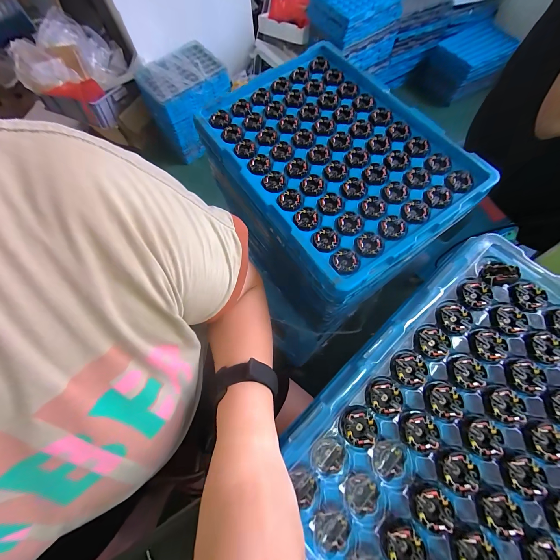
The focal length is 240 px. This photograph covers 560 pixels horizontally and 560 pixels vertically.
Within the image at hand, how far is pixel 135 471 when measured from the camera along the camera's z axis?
213 millimetres

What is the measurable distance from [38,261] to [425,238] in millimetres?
360

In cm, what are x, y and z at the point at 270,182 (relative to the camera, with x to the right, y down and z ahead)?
(-1.3, -13.7, 33.6)

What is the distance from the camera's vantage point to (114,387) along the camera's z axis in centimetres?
17.7

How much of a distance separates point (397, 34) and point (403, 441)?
5.878 feet

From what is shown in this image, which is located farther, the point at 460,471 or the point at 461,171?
the point at 461,171

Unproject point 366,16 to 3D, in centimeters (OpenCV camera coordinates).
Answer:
(37.0, -112.1, 102.2)

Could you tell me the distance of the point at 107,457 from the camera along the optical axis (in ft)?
0.629

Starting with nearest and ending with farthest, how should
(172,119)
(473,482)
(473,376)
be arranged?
(473,482) < (473,376) < (172,119)

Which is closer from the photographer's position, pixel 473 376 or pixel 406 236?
pixel 473 376

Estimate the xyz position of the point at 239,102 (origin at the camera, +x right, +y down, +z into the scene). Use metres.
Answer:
(-0.066, -0.287, 0.389)

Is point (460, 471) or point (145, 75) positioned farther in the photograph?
point (145, 75)

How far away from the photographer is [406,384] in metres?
0.236

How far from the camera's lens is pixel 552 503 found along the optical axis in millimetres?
201

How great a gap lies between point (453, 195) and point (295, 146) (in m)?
0.229

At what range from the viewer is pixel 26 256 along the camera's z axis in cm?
12.4

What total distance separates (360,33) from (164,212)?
1.463 meters

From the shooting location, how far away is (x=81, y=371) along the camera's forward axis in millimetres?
158

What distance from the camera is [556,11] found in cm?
49.1

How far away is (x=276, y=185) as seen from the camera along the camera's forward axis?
1.098ft

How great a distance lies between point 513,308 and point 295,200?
0.276m

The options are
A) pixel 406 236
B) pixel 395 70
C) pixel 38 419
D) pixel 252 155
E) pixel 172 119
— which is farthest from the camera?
pixel 395 70

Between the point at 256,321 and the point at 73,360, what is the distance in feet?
0.649
